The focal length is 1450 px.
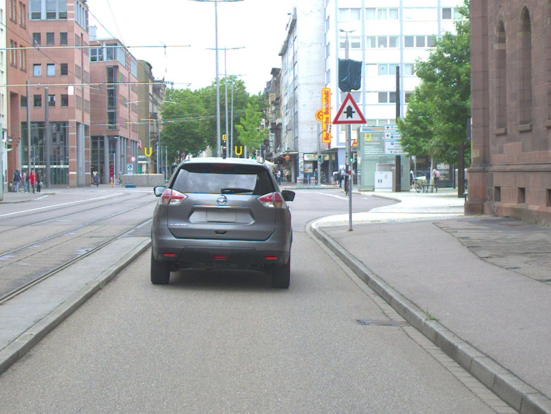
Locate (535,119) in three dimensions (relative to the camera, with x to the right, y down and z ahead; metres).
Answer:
(6.15, -2.05, 34.35)

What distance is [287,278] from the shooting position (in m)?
18.3

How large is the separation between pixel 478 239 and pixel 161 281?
328 inches

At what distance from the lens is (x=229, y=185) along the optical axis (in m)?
17.7

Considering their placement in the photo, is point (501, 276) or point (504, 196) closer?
point (501, 276)

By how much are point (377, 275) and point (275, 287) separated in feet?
9.68

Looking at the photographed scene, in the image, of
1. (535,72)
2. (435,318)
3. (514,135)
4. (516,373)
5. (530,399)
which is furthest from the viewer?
(514,135)

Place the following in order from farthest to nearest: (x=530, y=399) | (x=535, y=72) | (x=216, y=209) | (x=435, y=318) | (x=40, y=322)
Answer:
(x=535, y=72) → (x=216, y=209) → (x=435, y=318) → (x=40, y=322) → (x=530, y=399)

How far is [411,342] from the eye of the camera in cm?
1278

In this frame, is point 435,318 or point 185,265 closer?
point 435,318

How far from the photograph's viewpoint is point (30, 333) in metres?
11.7

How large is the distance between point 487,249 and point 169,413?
14565mm

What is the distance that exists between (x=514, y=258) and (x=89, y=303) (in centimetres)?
794

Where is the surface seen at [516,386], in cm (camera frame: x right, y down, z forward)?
(163, 120, 983)

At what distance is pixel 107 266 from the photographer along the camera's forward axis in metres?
19.2

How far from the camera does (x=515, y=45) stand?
1482 inches

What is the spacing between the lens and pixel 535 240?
951 inches

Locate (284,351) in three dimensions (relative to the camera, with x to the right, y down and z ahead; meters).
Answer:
(0.07, 1.16, 11.71)

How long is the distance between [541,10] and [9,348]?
25.7m

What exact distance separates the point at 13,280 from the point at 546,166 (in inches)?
707

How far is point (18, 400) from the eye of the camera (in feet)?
29.1

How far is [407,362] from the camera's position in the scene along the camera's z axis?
11338 millimetres
